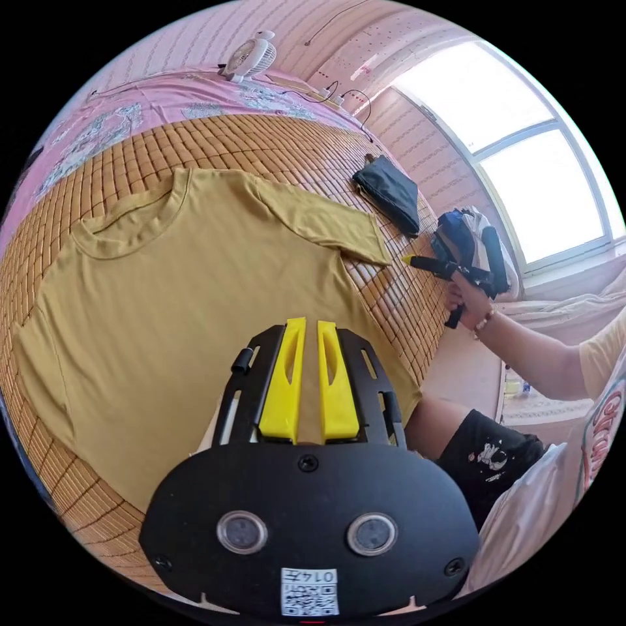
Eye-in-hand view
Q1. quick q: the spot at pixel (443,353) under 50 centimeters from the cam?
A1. No

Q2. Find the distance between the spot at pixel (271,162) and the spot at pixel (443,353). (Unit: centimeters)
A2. 159.8 centimeters

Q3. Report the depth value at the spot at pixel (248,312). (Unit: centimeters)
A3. 20.6 centimeters

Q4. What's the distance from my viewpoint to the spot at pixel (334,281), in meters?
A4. 0.273 meters

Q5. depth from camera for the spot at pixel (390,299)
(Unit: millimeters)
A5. 345 millimeters

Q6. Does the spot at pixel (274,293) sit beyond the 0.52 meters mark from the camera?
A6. No

